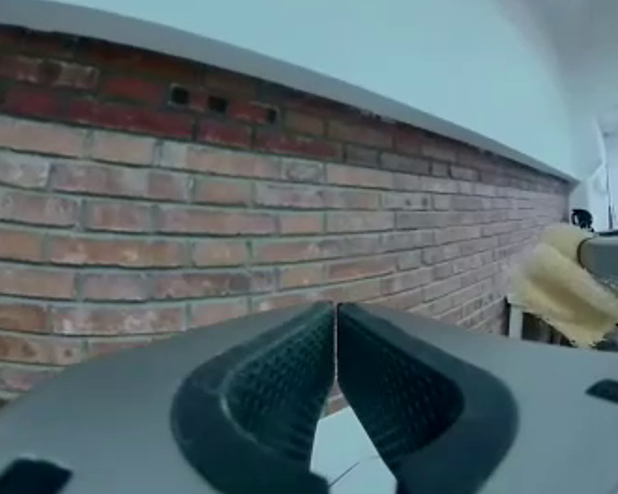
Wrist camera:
**What distance separates the point at x=454, y=210 from the camera? A rough figure will do.**
roughly 946mm

**Can you tell how far the point at x=281, y=36 is from the camera? A rough figure will do.**
roughly 399mm

**Where along the depth axis is the point at x=544, y=251, counting from the camera? A rough figure will do.**
roughly 178mm

**Is it the point at x=407, y=8 or the point at x=94, y=171 that's closer to the camera?**
the point at x=94, y=171

**Which is closest to the camera between the point at x=160, y=257 and the point at x=504, y=298?**
the point at x=160, y=257

**I want to know how far the point at x=544, y=251 is from the point at x=504, y=298. A rough figure will do.**
roughly 1335mm

